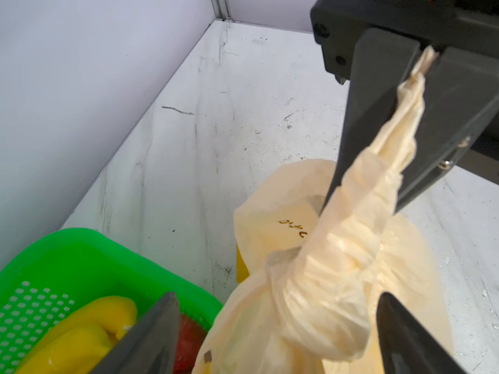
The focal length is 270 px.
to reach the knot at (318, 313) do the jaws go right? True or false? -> true
